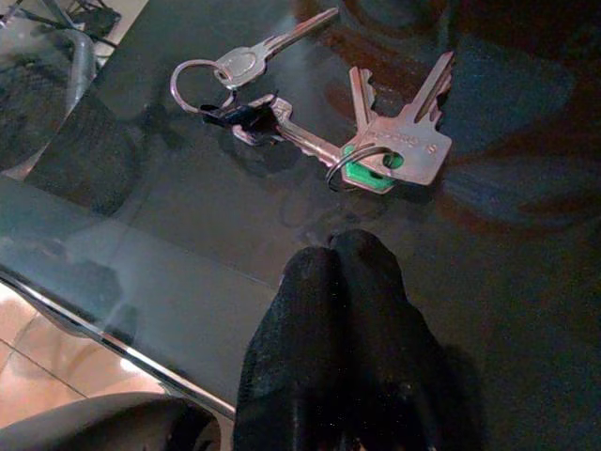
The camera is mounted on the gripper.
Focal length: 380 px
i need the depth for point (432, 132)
It's roughly 11.9 centimeters from the lens.

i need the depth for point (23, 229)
It's roughly 17.7 centimeters from the lens.

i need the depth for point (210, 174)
It's roughly 16.5 centimeters from the lens.

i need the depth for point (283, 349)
It's roughly 6.1 centimeters from the lens.

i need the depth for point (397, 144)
It's roughly 11.8 centimeters from the lens.

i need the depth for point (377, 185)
It's roughly 11.8 centimeters from the lens.

